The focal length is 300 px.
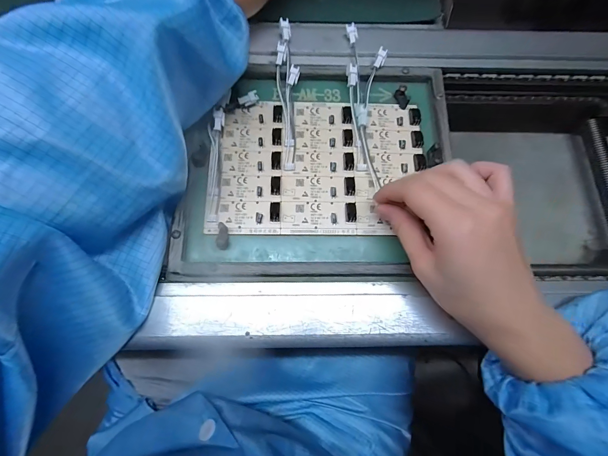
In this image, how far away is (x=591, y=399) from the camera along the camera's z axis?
16.5cm

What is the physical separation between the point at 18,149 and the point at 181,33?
0.110m

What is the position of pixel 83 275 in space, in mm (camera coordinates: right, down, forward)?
(-135, 29, 181)

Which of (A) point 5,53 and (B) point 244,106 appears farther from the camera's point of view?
(B) point 244,106

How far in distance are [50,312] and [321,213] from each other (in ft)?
0.652

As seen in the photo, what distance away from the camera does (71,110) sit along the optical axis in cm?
16.7

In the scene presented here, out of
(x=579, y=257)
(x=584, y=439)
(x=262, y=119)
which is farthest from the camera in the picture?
(x=579, y=257)

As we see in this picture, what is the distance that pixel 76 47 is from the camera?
16.9 cm

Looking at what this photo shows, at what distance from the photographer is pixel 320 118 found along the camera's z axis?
282 mm

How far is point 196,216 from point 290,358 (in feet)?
0.898

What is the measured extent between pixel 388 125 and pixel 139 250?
24.2 cm

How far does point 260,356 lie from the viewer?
1.408 feet

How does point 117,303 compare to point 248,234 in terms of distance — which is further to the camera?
point 248,234

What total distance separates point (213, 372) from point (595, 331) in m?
0.400

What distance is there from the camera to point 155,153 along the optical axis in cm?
19.5

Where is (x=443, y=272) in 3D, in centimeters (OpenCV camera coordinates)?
(9.1, 2.9, 19.3)

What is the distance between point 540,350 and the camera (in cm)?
18.7

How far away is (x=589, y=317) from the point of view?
0.691 ft

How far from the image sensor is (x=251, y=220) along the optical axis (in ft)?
0.840

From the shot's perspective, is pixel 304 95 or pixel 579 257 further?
pixel 579 257

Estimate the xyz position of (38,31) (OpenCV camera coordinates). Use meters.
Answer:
(-0.146, -0.108, 0.163)

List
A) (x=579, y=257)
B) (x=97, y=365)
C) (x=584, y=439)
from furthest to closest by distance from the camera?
(x=579, y=257), (x=97, y=365), (x=584, y=439)

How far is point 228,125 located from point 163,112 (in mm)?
94
